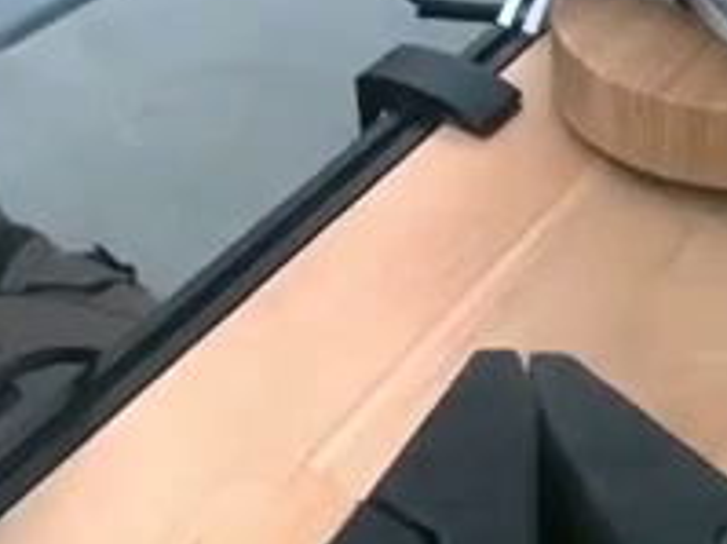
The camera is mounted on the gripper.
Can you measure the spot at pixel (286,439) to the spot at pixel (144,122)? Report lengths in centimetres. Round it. Approx. 155 centimeters.
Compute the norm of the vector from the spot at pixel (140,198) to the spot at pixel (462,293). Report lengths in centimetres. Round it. Approx. 137 centimeters.
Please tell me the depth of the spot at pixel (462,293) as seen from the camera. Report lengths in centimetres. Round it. Approx. 38 centimeters.
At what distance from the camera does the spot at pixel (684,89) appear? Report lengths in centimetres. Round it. Approx. 39 centimeters.
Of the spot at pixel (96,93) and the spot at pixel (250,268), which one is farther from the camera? The spot at pixel (96,93).
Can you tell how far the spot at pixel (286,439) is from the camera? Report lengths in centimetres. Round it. Approx. 34 centimeters.
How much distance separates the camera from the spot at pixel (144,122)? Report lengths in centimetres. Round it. Approx. 183 centimeters.
